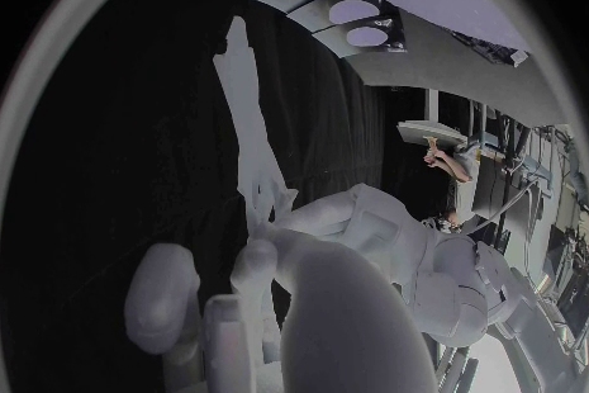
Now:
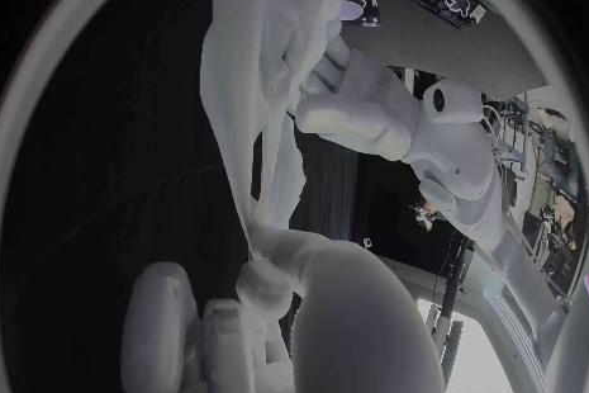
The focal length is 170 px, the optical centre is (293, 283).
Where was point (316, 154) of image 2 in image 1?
[339, 168]
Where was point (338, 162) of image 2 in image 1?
[362, 174]
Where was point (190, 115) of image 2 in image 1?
[211, 150]
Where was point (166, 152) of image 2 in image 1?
[189, 190]
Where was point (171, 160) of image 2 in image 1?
[195, 197]
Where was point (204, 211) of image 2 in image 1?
[229, 242]
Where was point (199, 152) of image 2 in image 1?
[222, 186]
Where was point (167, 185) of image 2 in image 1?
[192, 222]
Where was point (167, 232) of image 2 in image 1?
[194, 266]
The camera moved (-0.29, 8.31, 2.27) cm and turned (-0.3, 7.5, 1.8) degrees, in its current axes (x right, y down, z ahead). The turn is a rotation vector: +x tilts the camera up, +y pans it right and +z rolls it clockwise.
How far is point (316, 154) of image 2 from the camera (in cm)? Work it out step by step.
Same point in image 1: (339, 168)
Lens distortion: too large to triangulate
Estimated depth ≈ 106.4 cm
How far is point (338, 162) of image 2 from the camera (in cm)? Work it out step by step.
Same point in image 1: (362, 174)
Lens distortion: too large to triangulate
Estimated depth ≈ 150.4 cm
